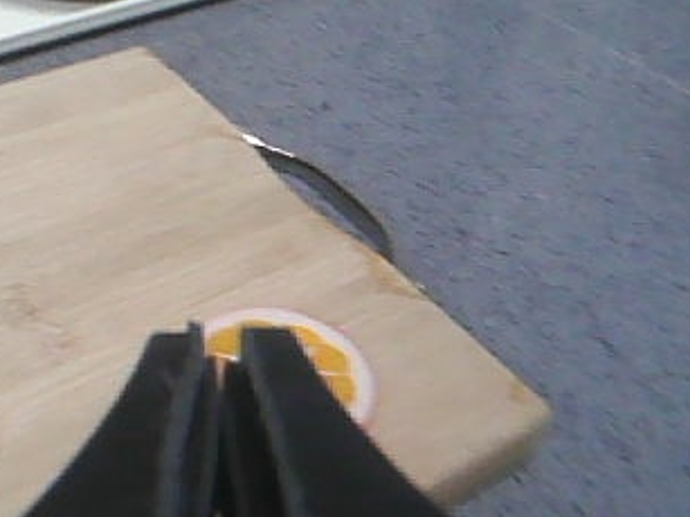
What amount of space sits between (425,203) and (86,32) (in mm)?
189

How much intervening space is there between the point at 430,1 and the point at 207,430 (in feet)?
1.610

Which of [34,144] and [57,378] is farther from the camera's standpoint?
[34,144]

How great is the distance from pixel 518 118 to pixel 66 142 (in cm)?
20.2

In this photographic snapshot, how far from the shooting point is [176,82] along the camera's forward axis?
0.460 metres

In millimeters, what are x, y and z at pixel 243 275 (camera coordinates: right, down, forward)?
(-34, 6, 375)

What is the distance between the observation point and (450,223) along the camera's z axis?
0.436 metres

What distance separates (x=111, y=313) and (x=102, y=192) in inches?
2.46

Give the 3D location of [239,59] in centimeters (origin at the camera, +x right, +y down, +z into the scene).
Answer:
(-4.9, -9.3, 51.0)

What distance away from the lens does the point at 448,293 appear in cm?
40.6

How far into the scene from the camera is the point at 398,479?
9.1 cm

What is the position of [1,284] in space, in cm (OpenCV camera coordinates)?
(-11.3, 0.9, 35.6)

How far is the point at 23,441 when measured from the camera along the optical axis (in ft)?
1.024

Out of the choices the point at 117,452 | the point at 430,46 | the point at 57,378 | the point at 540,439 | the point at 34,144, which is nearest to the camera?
the point at 117,452

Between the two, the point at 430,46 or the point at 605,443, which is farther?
the point at 430,46

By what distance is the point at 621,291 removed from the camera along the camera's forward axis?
1.376 ft

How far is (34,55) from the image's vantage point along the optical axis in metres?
0.491

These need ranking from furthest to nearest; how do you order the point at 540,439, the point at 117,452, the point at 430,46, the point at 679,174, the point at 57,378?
the point at 430,46 > the point at 679,174 > the point at 540,439 > the point at 57,378 > the point at 117,452

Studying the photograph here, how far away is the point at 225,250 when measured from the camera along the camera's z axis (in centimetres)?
38.2

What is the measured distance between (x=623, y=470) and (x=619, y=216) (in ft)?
0.421

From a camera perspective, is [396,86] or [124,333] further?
[396,86]

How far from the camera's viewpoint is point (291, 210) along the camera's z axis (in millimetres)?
403

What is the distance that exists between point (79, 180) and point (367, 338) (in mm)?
125
